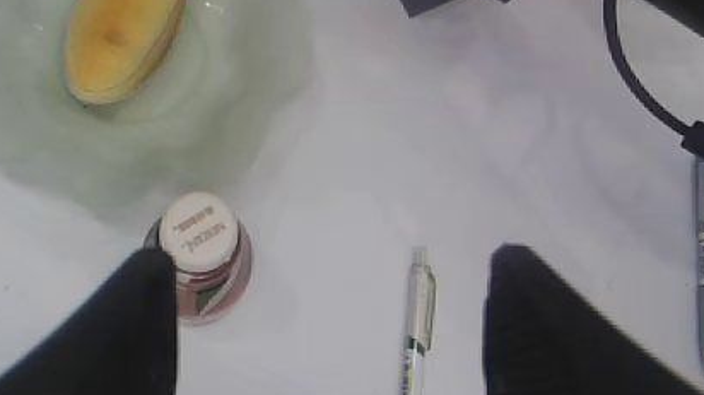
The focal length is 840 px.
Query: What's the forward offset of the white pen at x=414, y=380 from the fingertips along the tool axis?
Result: Around 11.5 inches forward.
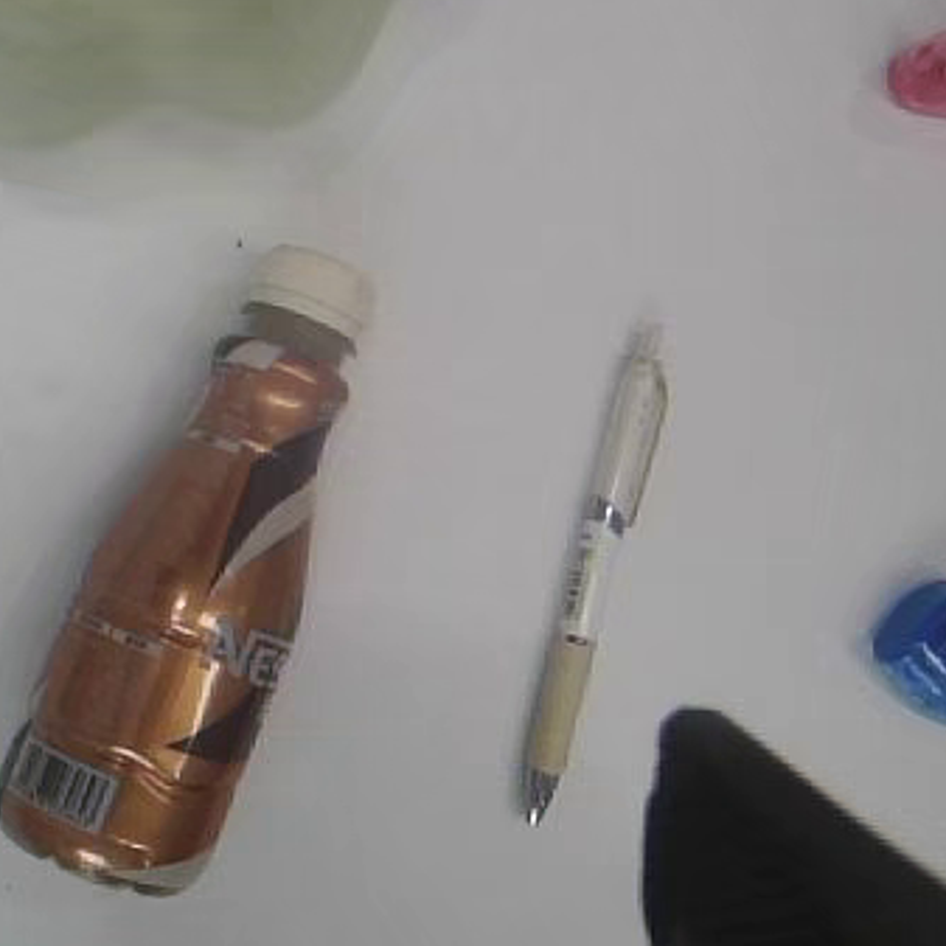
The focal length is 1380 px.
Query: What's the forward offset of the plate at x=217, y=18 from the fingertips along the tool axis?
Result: Around 11.8 inches forward.
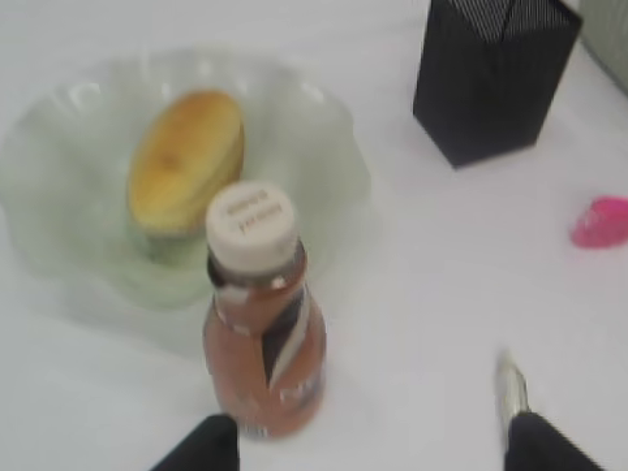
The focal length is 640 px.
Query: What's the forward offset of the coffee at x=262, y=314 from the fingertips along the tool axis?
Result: Around 5.0 inches forward.
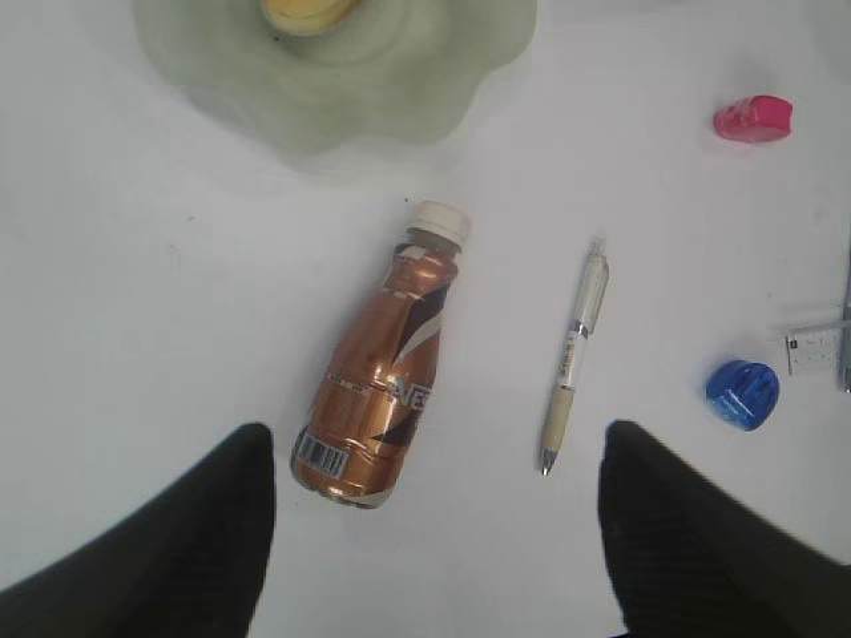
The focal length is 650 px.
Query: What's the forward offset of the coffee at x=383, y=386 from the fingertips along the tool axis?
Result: Around 7.6 inches forward.
